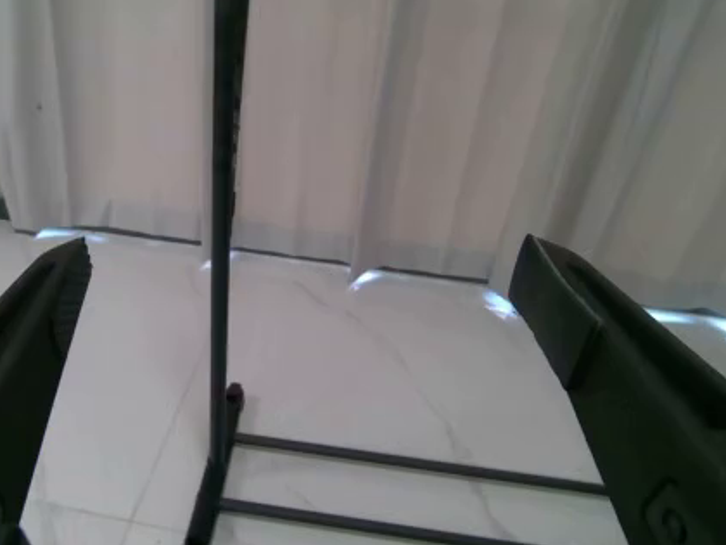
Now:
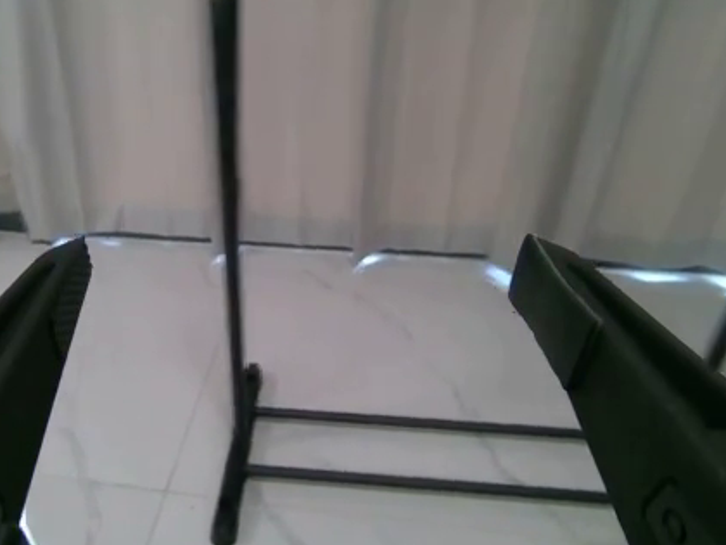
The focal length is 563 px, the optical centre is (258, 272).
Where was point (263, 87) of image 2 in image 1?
[268, 88]
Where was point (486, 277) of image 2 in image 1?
[486, 303]
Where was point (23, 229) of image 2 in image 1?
[4, 216]
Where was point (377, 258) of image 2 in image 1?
[374, 276]
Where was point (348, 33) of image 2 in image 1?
[362, 38]
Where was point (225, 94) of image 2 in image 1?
[225, 98]
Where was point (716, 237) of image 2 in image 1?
[725, 282]
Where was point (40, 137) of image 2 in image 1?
[28, 122]
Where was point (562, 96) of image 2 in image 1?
[581, 122]
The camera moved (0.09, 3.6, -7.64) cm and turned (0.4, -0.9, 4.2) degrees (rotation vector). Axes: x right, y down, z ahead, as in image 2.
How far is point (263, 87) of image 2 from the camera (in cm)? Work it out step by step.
Match in image 1: (268, 88)
Lens distortion: small
Corrected for the turn = (268, 88) rotated by (-0.4, 0.9, -4.2) degrees = (263, 92)
Parallax in y = 92 - 87 = 5 px, too small to triangulate
Estimated depth ~ 145.8 cm
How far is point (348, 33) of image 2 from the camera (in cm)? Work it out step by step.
Match in image 1: (362, 38)
Lens distortion: small
Corrected for the turn = (362, 38) rotated by (-0.4, 0.9, -4.2) degrees = (354, 35)
Parallax in x = 354 - 348 = 6 px, too small to triangulate
Estimated depth ~ 136.1 cm
